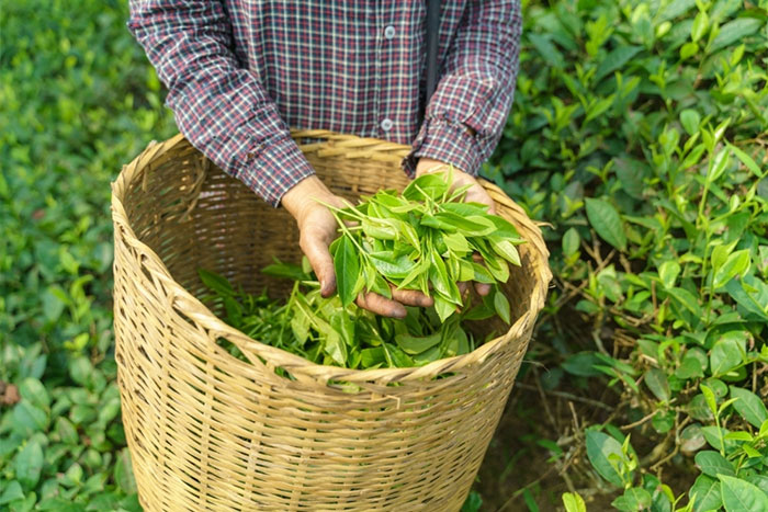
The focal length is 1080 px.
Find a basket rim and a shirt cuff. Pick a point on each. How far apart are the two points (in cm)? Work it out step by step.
Basket rim: at (295, 360), depth: about 125.3 cm
Shirt cuff: at (444, 146), depth: about 165.0 cm
Offset in the image plane: about 34.8 cm
Depth offset = 165.0 - 125.3 = 39.7 cm
Total distance = sqrt(offset in the image plane^2 + depth offset^2) = sqrt(34.8^2 + 39.7^2) = 52.8 cm
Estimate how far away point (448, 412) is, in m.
1.34
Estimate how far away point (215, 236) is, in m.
1.79
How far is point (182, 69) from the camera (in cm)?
158.4
